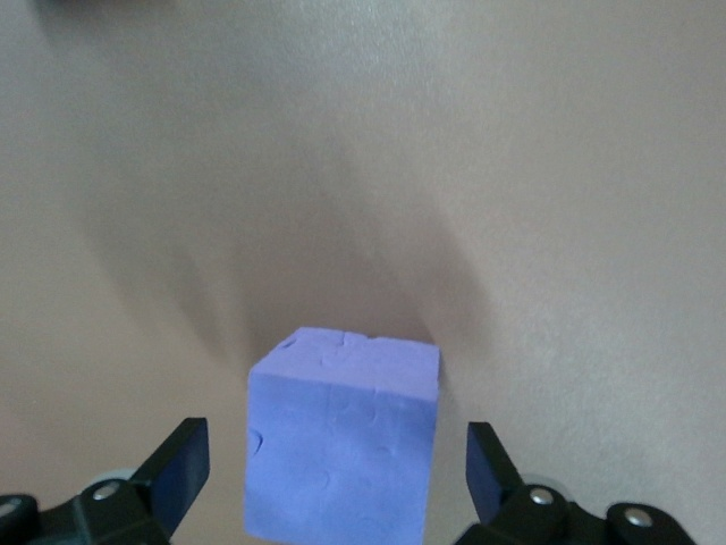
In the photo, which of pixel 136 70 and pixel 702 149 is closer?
pixel 702 149

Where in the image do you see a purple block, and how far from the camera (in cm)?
(343,436), 13.4 cm

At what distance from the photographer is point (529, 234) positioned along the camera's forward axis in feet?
0.57

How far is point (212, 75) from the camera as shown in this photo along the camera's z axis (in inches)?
7.25

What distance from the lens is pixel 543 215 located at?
6.81 inches

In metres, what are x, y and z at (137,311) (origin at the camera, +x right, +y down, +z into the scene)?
(-0.107, 0.016, 0.205)

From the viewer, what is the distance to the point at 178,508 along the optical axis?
12.7 cm

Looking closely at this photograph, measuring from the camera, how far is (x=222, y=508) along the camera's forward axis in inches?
8.42

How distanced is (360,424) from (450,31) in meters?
0.15

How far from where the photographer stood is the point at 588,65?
0.16 m

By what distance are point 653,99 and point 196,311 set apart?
0.20 metres

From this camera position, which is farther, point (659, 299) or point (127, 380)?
point (127, 380)

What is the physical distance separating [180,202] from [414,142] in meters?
0.10

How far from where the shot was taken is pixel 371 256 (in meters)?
0.18

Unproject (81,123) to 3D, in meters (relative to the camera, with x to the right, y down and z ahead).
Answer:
(-0.129, -0.069, 0.196)

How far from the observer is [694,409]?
0.17 meters

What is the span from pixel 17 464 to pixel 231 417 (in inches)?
4.93
